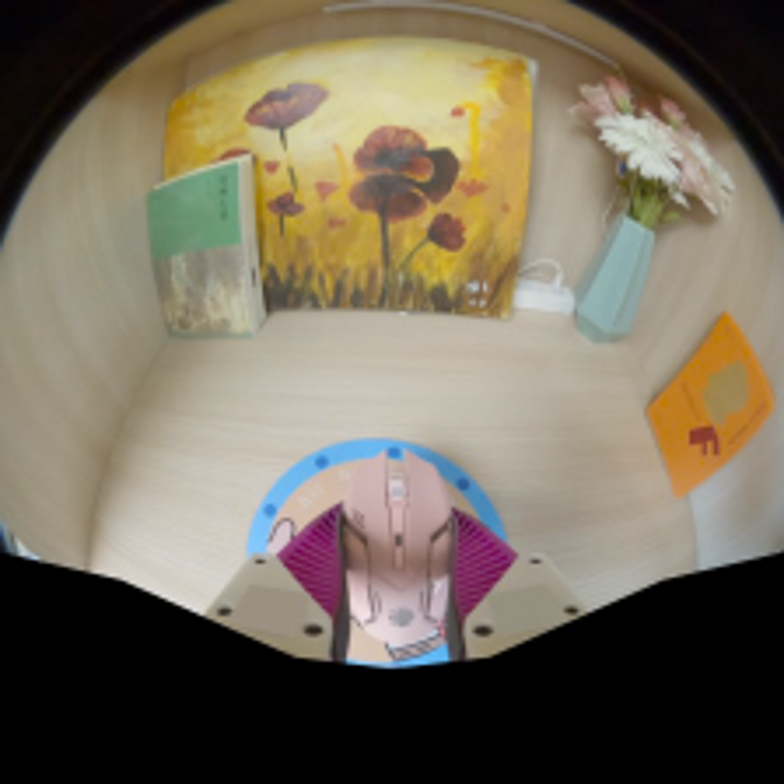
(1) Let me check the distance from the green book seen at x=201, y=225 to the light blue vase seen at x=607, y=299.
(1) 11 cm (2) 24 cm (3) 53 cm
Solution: (3)
